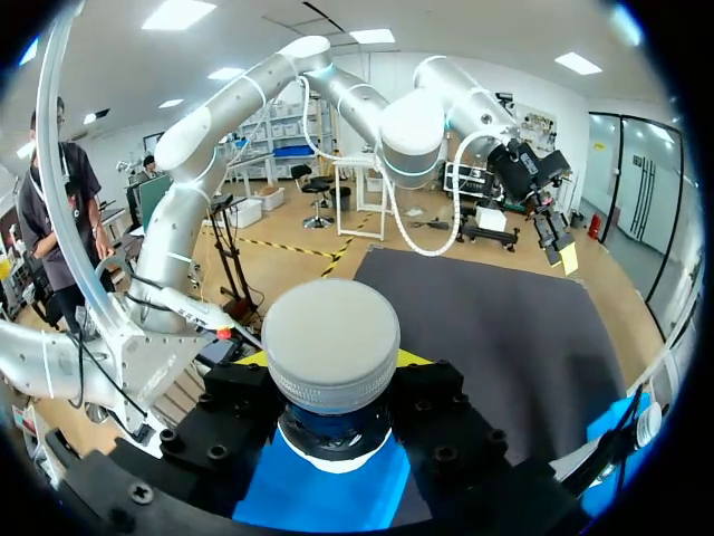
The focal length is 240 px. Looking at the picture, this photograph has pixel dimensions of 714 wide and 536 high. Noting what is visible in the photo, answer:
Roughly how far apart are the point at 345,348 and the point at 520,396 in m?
0.369

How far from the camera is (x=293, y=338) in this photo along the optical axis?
0.068 metres

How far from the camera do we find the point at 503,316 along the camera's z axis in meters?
0.383

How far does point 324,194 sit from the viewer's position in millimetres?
2784

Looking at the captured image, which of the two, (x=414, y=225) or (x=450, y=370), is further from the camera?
(x=414, y=225)

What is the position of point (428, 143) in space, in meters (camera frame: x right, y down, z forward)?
(0.121, -0.168, 0.291)

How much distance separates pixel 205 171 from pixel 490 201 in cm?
251.8

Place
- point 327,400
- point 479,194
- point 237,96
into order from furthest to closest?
point 479,194, point 237,96, point 327,400

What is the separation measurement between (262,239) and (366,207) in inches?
51.44

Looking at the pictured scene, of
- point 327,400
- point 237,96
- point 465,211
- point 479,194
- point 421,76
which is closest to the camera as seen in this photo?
point 327,400

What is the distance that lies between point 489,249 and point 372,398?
247.8 centimetres

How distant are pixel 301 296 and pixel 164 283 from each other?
1.384ft

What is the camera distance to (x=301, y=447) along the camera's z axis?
0.272 feet

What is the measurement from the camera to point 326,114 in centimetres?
369.4

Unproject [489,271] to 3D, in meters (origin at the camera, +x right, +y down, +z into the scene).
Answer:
(0.357, 0.026, 0.504)

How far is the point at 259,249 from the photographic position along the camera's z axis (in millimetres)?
2104

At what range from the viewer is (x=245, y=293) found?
135.3cm

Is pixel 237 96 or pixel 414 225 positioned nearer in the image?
pixel 237 96

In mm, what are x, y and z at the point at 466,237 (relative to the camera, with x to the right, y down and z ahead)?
(1314, -258, 2282)

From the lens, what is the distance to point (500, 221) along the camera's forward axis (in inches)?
79.67

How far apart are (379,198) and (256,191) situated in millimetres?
1713

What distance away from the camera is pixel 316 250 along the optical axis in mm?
2043
